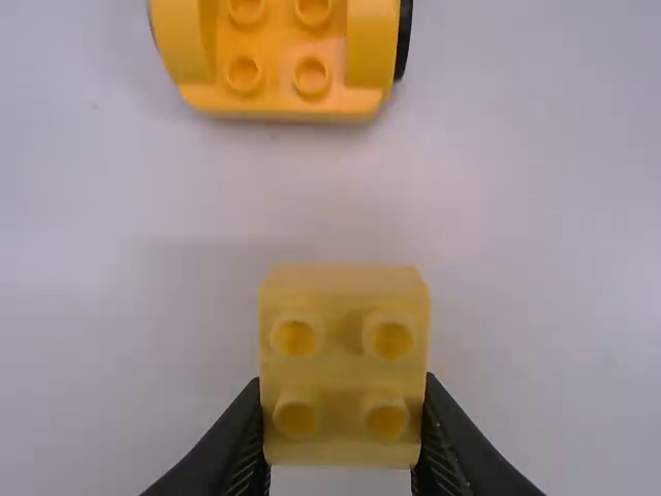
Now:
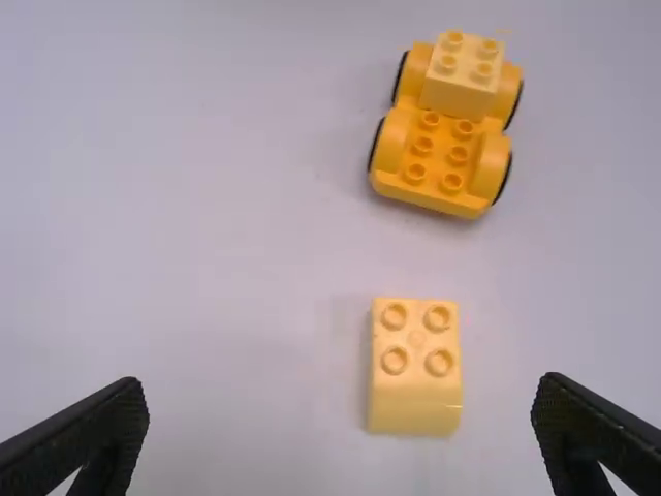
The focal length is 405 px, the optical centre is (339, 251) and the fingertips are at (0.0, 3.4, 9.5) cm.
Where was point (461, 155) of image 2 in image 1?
[315, 6]
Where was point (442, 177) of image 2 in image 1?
[292, 68]
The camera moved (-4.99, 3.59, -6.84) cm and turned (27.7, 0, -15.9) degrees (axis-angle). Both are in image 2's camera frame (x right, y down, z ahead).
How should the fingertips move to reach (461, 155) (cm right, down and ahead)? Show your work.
In image 1: (315, 6)
Lens distortion: small
With the camera's turn undone = (315, 6) rotated by (-27.7, 0, 15.9) degrees = (352, 227)
Parallax in x = 352 − 461 = -109 px
Pixels from centre = 352 − 339 = 13 px
Depth = (focal length × move right − pixels from centre × move ahead) / parallax = (405 × (-4.99) − 13 × (-6.84)) / (-109) = (-2020.95 − (-88.92)) / (-109) = -1932.03 / (-109) = 17.7 cm
Right of the camera = (x − centre x) × depth / focal length = (461 − 339) × 17.7 / 405 = 5.3 cm
Down from the camera = (y − centre y) × depth / focal length = (155 − 251) × 17.7 / 405 = -4.2 cm
From the fingertips = (right, down, depth) − fingertips = (5.3, -4.2, 17.7) − (0.0, 3.4, 9.5) = (5.3, -7.6, 8.2) cm
Between the fingers? no
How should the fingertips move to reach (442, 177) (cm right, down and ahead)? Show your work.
In image 1: (292, 68)
Lens distortion: small
With the camera's turn undone = (292, 68) rotated by (-27.7, 0, 15.9) degrees = (318, 267)
Parallax in x = 318 − 442 = -124 px
Pixels from centre = 318 − 339 = -21 px
Depth = (focal length × move right − pixels from centre × move ahead) / parallax = (405 × (-4.99) − (-21) × (-6.84)) / (-124) = (-2020.95 − 143.64) / (-124) = -2164.59 / (-124) = 17.5 cm
Right of the camera = (x − centre x) × depth / focal length = (442 − 339) × 17.5 / 405 = 4.5 cm
Down from the camera = (y − centre y) × depth / focal length = (177 − 251) × 17.5 / 405 = -3.2 cm
From the fingertips = (right, down, depth) − fingertips = (4.5, -3.2, 17.5) − (0.0, 3.4, 9.5) = (4.5, -6.6, 8.0) cm
Between the fingers? no
